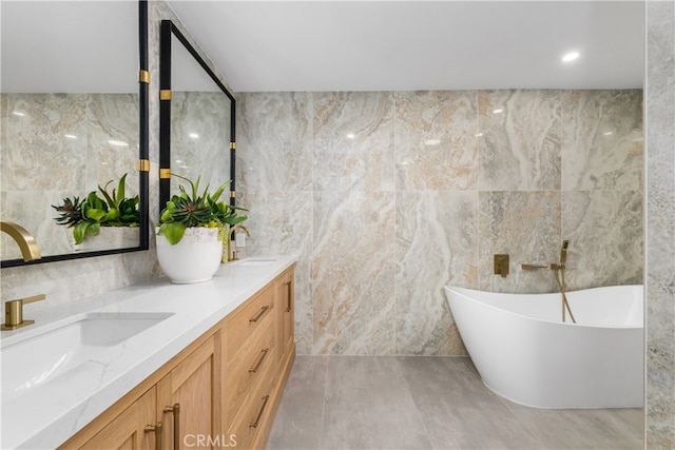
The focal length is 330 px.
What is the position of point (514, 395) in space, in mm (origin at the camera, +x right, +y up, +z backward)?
(1164, -1125, -2166)

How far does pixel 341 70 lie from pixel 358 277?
5.52 ft

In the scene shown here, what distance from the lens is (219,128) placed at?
247cm

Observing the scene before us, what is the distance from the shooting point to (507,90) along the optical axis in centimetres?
286

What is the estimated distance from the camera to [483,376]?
2391mm

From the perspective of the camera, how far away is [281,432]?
182cm

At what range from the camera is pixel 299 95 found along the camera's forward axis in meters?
2.89

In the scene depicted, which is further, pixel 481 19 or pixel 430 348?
pixel 430 348

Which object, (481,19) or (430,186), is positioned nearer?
(481,19)

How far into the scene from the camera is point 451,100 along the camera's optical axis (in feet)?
9.42

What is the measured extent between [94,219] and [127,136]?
1.35 feet

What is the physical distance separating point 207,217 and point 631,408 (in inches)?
109

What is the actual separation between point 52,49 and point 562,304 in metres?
3.53

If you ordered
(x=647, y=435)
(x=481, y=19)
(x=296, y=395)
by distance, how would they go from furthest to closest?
(x=296, y=395), (x=481, y=19), (x=647, y=435)

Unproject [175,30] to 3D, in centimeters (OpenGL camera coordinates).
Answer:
(-86, 104, -175)

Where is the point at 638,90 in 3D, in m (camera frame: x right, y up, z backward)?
(2.58, 1.16, -2.82)

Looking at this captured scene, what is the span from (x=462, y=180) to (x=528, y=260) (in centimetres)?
91

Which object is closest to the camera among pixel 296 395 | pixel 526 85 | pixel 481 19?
pixel 481 19

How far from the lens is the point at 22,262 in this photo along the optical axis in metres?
0.96

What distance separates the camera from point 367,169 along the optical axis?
2881 millimetres

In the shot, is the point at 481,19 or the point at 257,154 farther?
the point at 257,154

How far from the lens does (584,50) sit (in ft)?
7.23

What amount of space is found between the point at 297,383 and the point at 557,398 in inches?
67.2
